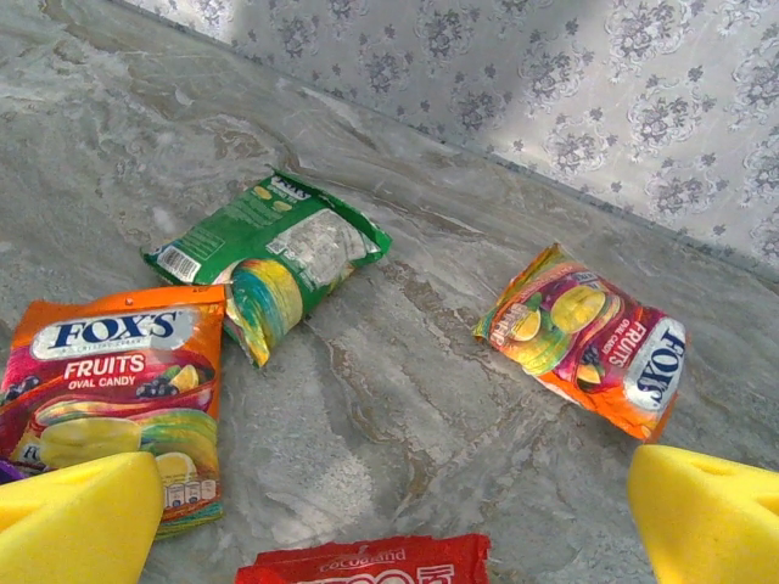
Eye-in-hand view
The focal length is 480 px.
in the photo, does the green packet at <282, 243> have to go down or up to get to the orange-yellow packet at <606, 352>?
Down
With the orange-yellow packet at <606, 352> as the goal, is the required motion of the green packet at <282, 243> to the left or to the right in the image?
Right
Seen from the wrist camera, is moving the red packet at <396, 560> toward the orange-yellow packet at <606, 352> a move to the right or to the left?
Right
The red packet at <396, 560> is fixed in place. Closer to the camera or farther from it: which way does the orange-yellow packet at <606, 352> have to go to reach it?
Closer
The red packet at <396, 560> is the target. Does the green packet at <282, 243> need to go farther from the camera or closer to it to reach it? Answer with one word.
Closer
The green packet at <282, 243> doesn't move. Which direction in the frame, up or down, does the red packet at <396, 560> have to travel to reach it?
Up
